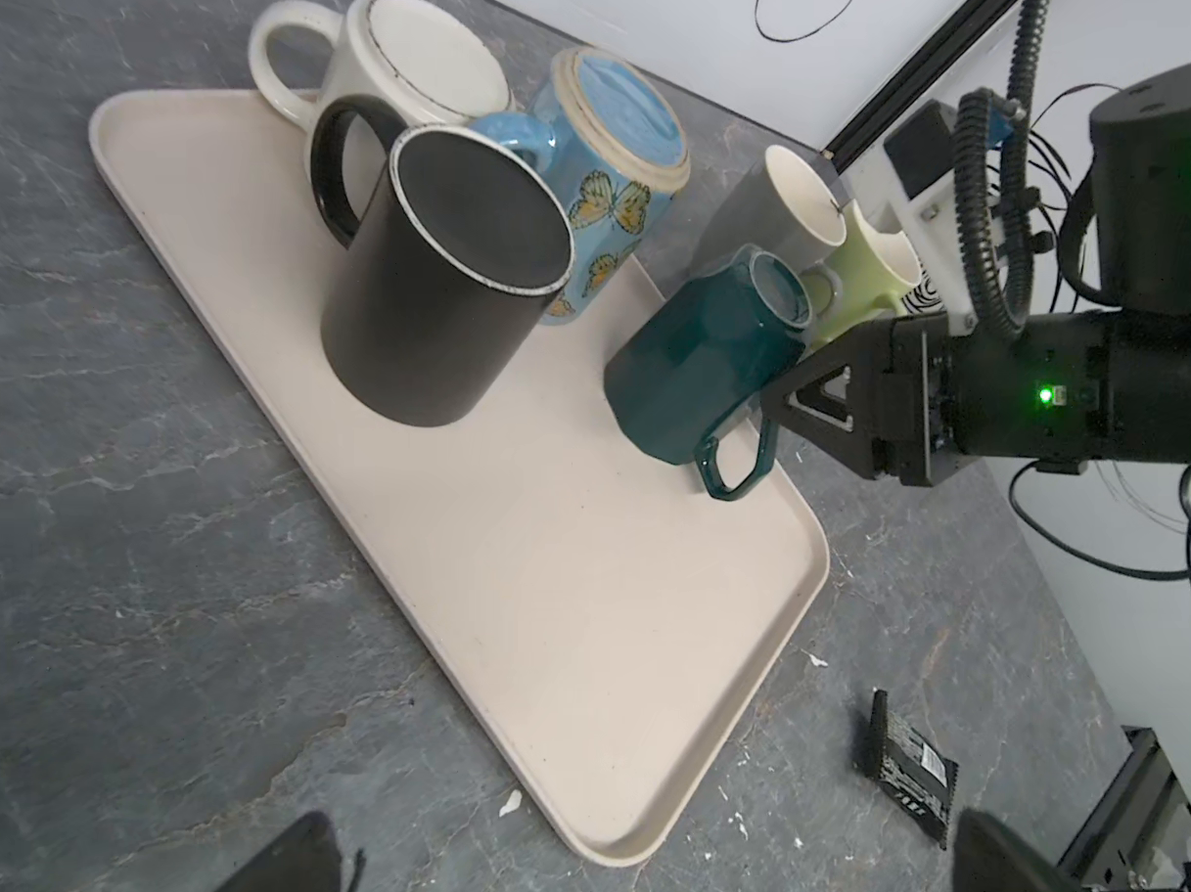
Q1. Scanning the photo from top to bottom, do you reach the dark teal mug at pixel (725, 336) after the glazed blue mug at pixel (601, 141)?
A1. yes

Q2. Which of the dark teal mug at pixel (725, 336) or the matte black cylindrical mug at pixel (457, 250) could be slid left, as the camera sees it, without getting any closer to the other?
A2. the matte black cylindrical mug

